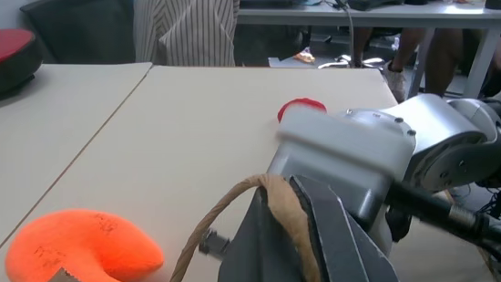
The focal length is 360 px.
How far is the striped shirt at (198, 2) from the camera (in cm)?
97.3
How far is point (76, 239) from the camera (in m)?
0.263
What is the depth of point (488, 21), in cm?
103.7
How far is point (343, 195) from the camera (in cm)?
12.7
